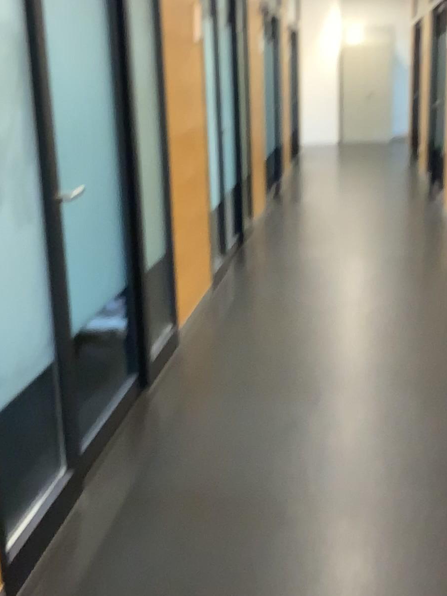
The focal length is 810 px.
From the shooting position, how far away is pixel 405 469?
286 cm

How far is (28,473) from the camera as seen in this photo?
2837 millimetres

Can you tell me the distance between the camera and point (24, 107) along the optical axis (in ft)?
7.93

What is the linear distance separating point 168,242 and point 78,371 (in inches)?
31.1

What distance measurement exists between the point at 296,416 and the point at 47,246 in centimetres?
132

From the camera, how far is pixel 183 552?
2425mm

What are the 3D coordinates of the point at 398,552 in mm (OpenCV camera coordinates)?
(511, 742, 2389)

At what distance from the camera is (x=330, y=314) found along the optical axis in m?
4.65

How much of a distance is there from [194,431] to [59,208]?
110 cm

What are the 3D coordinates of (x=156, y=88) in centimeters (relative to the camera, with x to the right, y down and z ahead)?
(-33, -103, 397)

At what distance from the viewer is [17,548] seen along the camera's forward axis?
2322 mm

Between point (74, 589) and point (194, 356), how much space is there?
1.89 meters

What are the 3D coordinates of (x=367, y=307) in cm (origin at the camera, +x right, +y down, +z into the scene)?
(85, 5, 474)

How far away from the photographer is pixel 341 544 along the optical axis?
2.44 meters

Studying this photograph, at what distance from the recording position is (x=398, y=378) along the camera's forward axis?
3.67 m

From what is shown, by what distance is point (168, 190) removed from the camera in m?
4.10
